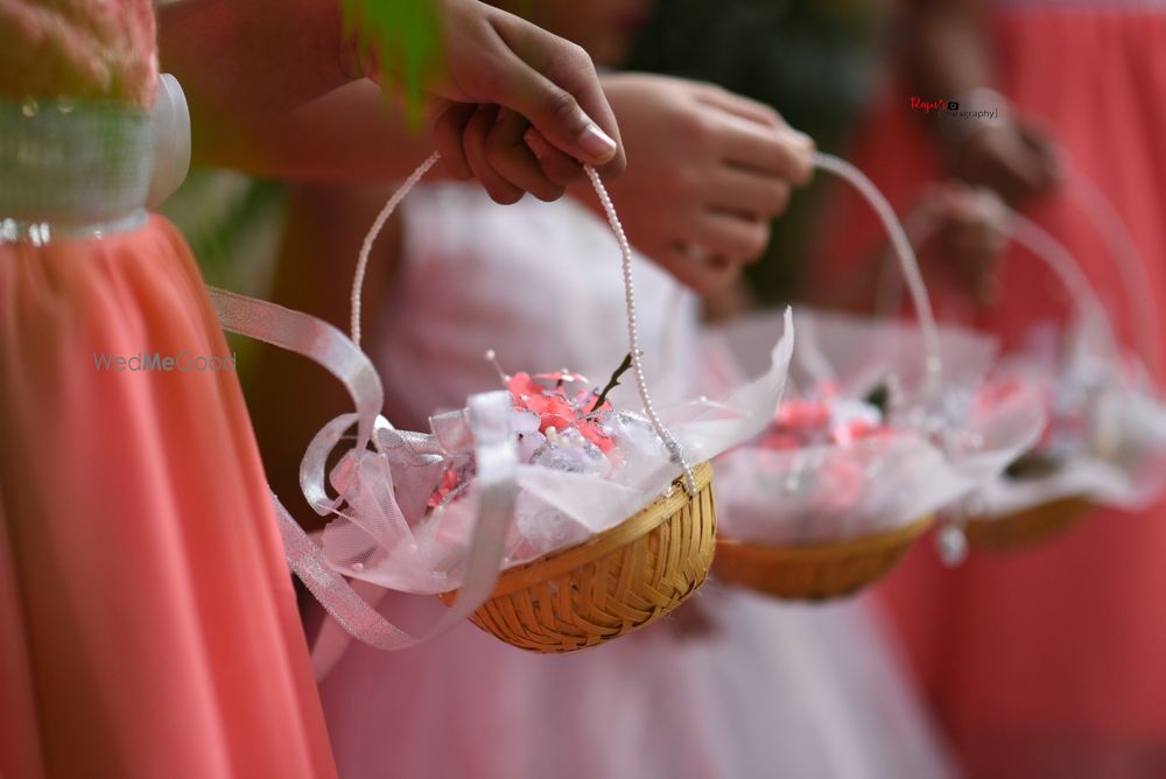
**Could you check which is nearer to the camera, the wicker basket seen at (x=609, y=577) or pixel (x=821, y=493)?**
the wicker basket seen at (x=609, y=577)

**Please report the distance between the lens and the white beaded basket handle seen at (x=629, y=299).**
0.769 m

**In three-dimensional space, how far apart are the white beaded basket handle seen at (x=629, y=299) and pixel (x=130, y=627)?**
0.264 m

